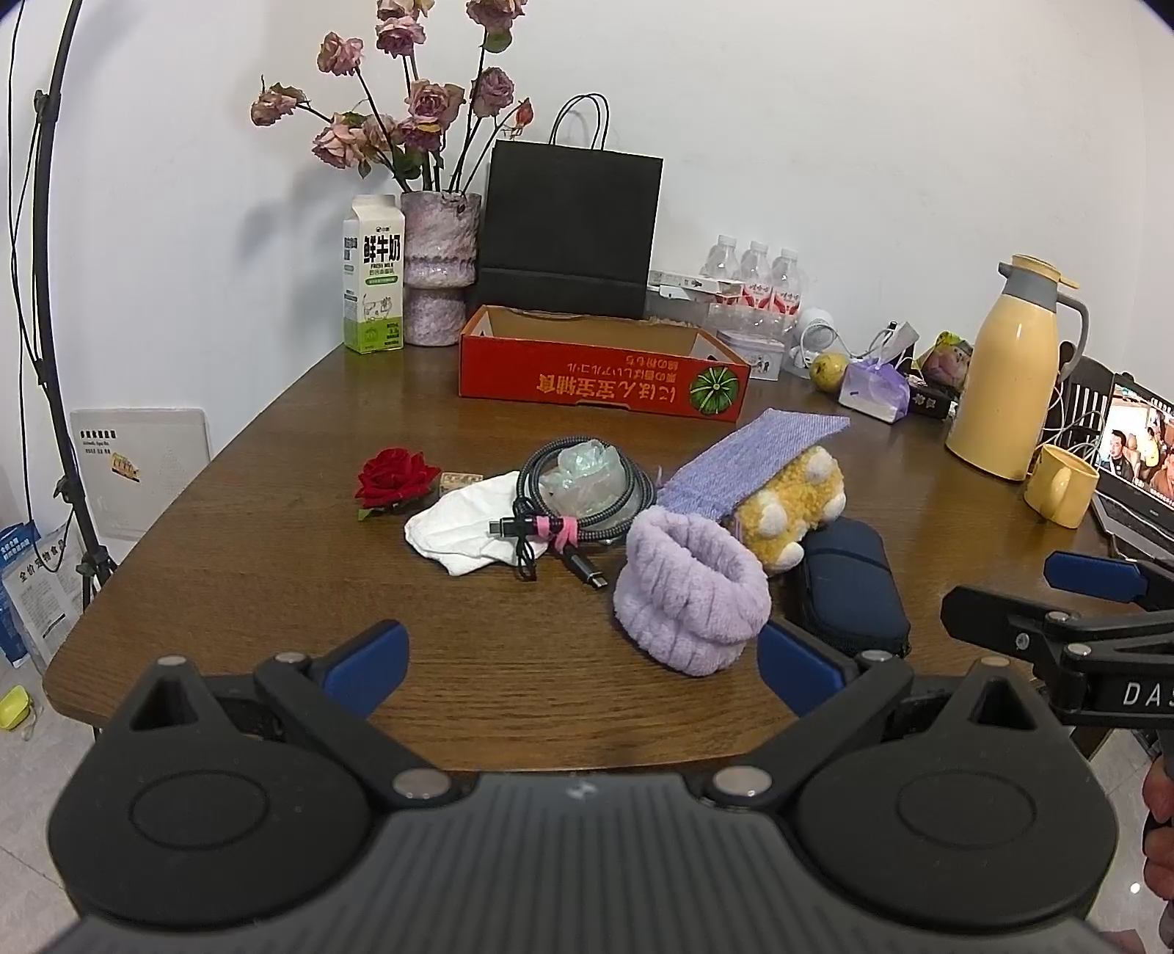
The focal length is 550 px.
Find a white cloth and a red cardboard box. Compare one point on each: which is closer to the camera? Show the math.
White cloth: at (450, 531), depth ≈ 33.6 cm
Red cardboard box: at (515, 356), depth ≈ 57.8 cm
Compare the depths: 33.6 < 57.8
Answer: white cloth
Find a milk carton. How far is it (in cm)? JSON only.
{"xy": [373, 230], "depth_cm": 66.8}
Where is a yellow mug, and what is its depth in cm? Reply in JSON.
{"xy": [1049, 488], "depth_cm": 49.2}
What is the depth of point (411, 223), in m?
0.708
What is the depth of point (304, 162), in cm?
73.0
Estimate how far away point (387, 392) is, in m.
0.598
